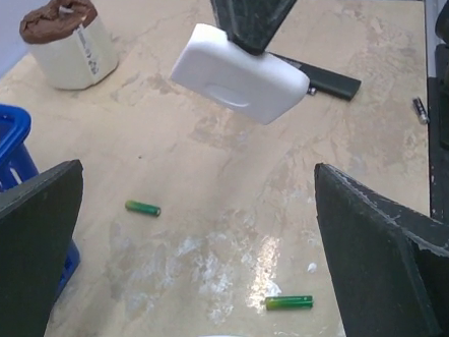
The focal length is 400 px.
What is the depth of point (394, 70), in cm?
57.5
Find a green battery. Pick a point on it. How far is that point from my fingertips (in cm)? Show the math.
Where the fingertips would meet: pixel (196, 175), depth ≈ 14.8 cm
Green battery: pixel (297, 300), depth ≈ 36.1 cm
Ahead = object depth - fingertip depth = 36.1 - 14.8 = 21.3 cm
Right of the fingertips ≈ 8.0 cm
Down from the fingertips ≈ 15.0 cm
Distance = √(ahead² + right² + down²) = √(21.3² + 8.0² + 15.0²) = 27.3 cm
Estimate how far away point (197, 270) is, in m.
0.405
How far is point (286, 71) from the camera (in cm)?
14.6
